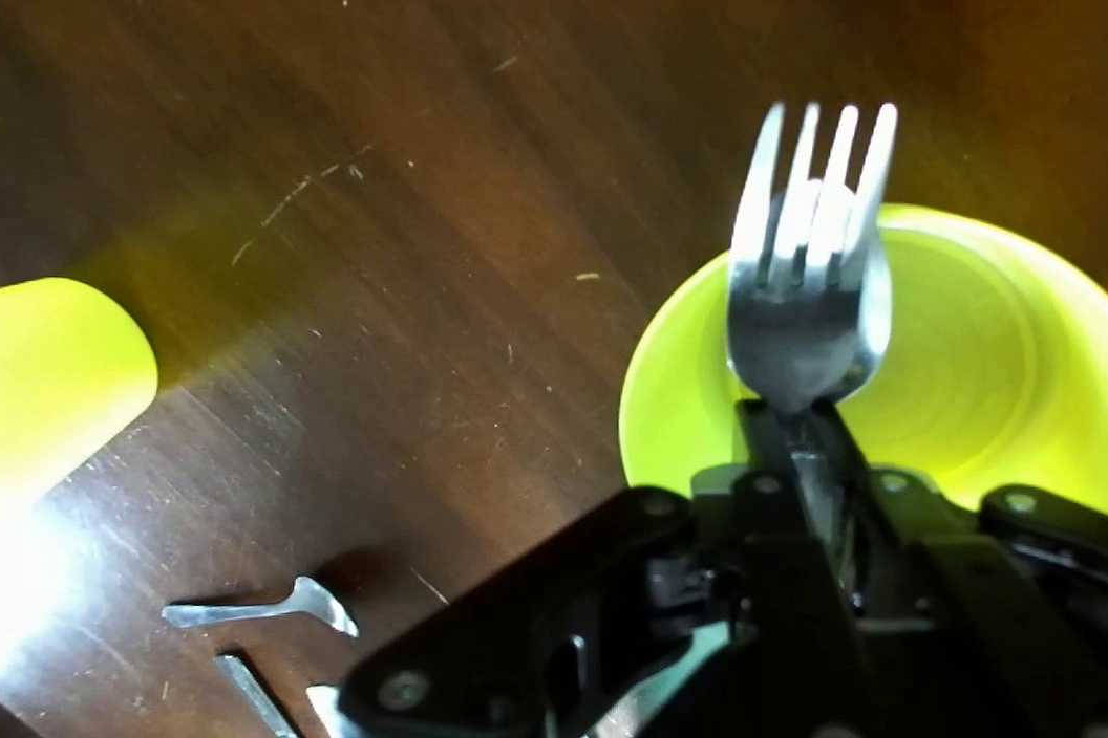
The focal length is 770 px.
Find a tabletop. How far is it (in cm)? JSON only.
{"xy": [465, 256], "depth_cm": 23.0}
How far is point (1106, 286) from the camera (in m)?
0.19
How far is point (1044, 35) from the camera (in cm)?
16.7
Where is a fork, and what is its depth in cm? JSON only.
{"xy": [795, 320], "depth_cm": 15.9}
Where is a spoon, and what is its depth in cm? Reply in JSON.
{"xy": [879, 301], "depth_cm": 16.4}
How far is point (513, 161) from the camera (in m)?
0.21
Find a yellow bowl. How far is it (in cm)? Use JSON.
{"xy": [1102, 392], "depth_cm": 17.6}
